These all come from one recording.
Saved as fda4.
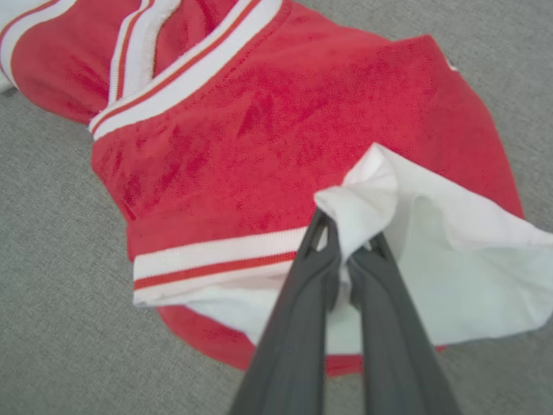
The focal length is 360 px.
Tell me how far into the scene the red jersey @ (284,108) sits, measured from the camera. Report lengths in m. 0.152 meters
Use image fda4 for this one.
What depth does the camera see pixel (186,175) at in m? 0.155 meters
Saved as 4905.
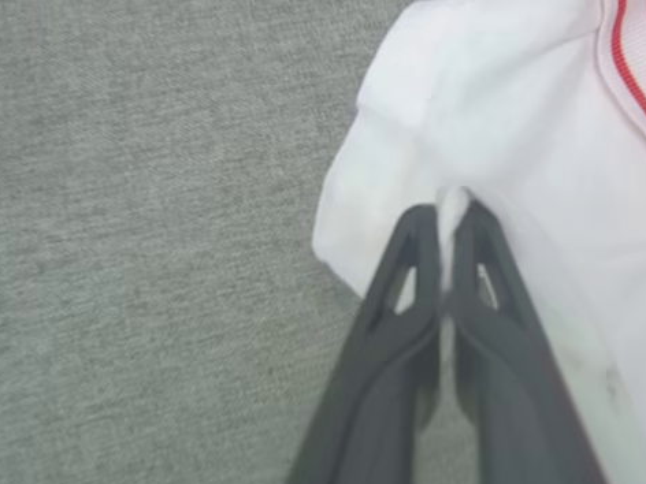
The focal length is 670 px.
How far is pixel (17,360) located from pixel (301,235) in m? 0.063 meters
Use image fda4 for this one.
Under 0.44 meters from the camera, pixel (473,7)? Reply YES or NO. YES
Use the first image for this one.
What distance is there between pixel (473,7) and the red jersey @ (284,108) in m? 0.142 meters
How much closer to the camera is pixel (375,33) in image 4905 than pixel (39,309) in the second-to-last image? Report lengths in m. 0.034 meters
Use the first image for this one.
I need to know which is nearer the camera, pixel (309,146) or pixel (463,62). pixel (309,146)
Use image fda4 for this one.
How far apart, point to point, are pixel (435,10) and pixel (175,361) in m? 0.238 meters
